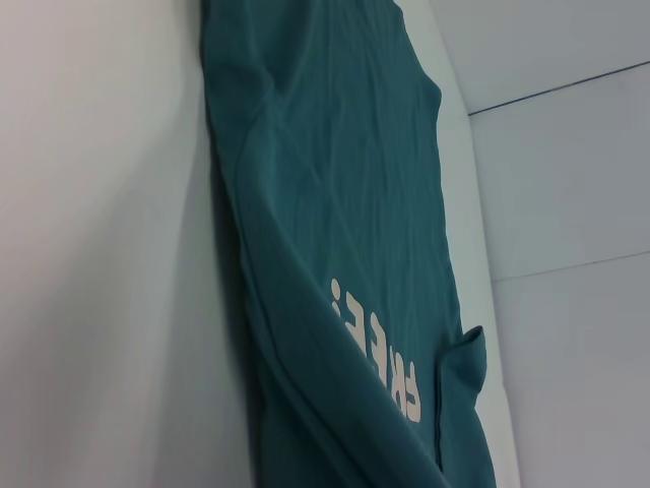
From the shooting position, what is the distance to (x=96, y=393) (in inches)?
7.25

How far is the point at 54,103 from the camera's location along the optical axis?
0.631ft

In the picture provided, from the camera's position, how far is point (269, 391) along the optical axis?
0.871 ft

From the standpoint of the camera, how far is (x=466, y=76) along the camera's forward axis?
1208 mm

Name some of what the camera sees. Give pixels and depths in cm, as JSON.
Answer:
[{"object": "shirt", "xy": [345, 204], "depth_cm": 42.7}]

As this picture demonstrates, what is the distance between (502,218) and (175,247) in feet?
3.288

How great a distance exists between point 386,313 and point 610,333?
2.158 feet

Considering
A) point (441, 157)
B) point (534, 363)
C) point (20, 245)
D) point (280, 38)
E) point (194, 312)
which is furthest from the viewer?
point (534, 363)

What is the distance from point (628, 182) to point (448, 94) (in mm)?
346

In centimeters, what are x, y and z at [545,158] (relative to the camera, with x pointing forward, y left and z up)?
(117.2, -42.7, 17.0)

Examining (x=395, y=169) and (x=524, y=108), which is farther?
(x=524, y=108)

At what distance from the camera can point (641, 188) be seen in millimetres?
1063

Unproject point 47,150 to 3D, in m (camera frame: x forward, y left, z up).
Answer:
(0.186, 0.081, 0.029)

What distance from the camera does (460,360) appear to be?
0.605m

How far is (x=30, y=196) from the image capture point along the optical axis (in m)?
0.176

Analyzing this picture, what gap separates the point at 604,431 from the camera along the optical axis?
91.0 centimetres

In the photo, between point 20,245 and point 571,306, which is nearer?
point 20,245

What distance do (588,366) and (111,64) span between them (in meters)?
0.923
